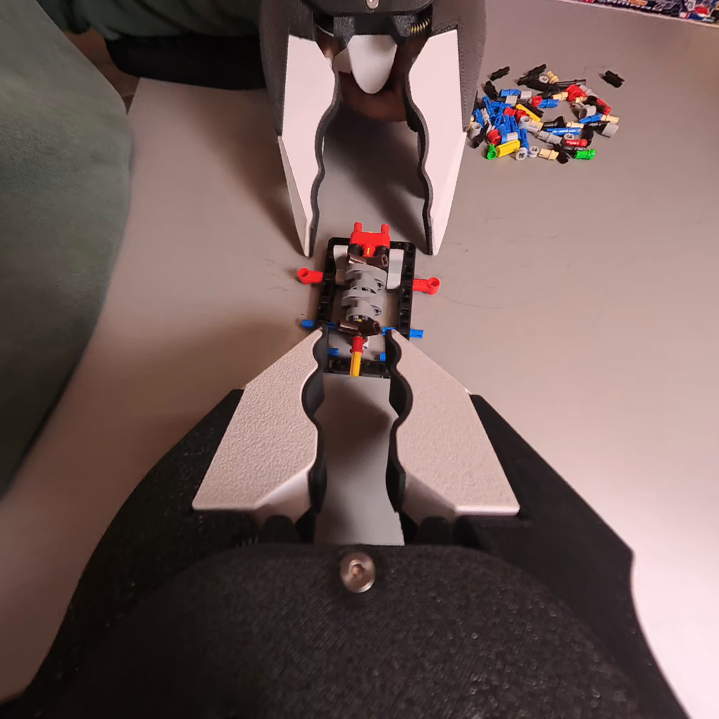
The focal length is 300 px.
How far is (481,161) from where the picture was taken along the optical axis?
0.740 ft

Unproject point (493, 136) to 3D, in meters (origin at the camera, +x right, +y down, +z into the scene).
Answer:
(0.100, -0.167, 0.225)

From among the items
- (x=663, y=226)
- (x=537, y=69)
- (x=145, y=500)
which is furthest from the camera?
(x=537, y=69)

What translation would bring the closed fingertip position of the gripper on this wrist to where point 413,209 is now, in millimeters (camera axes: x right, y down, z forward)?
(39, -92, 61)

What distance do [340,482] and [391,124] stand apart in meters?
0.269

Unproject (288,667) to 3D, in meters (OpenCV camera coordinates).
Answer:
(-0.009, 0.041, 0.040)

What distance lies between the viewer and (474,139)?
0.751 feet

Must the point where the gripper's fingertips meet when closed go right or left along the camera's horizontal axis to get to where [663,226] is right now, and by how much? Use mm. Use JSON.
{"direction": "right", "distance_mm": 201}

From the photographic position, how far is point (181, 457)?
0.239ft

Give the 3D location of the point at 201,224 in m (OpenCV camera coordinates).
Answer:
(-0.114, -0.097, 0.218)

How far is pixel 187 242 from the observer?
8.39 inches

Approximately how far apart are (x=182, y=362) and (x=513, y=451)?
7.18 inches

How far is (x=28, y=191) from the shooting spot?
0.157m

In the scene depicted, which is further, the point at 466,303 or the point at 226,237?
the point at 226,237

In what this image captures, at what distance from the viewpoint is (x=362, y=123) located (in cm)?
24.4

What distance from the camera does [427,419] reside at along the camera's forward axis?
8.4 cm

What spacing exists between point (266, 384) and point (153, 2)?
33.5 cm

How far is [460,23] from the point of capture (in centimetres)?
14.1

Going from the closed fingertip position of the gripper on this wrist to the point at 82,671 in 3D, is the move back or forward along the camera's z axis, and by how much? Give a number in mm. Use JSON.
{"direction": "back", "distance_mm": 112}

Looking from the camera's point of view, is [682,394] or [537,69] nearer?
[682,394]

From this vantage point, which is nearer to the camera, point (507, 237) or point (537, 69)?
point (507, 237)

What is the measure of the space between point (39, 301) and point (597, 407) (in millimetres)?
303

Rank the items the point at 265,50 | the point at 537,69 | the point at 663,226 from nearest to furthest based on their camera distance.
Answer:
1. the point at 265,50
2. the point at 663,226
3. the point at 537,69

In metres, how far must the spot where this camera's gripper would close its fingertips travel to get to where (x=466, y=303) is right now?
0.078

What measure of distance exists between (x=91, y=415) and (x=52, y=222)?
0.359 feet

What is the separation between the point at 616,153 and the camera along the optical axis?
0.222 meters

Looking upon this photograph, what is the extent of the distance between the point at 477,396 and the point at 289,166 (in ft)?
0.527
